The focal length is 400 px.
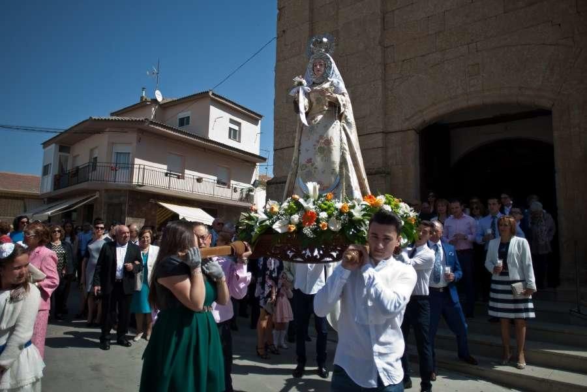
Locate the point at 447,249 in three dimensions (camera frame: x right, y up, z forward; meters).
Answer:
(1.93, -0.67, 5.03)

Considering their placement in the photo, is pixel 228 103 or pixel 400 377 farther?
pixel 228 103

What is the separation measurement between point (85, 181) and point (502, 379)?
922 inches

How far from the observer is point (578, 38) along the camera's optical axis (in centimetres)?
667

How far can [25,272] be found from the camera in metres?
2.94

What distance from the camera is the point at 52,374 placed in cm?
460

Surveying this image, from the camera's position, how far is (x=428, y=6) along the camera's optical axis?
8.24 meters

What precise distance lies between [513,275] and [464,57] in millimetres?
4692

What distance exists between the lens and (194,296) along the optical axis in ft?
8.05

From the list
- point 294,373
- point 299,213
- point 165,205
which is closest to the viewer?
point 299,213

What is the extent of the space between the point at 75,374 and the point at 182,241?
10.8 feet

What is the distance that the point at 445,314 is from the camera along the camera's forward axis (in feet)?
15.8

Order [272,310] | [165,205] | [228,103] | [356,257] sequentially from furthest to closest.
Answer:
1. [228,103]
2. [165,205]
3. [272,310]
4. [356,257]

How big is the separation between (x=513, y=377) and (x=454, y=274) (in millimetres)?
1229

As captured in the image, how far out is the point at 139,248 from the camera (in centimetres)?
633

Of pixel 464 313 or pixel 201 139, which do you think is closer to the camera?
pixel 464 313

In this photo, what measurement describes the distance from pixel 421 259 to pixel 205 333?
2.65 meters

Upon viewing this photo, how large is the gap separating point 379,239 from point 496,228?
4.78 meters

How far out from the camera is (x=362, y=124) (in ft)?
28.5

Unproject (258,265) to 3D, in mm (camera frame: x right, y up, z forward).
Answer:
(-534, -1064, 6148)

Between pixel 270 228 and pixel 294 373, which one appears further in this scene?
pixel 294 373

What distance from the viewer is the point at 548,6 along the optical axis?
698 cm

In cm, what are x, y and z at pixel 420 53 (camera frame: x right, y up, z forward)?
(261, 292, 826)
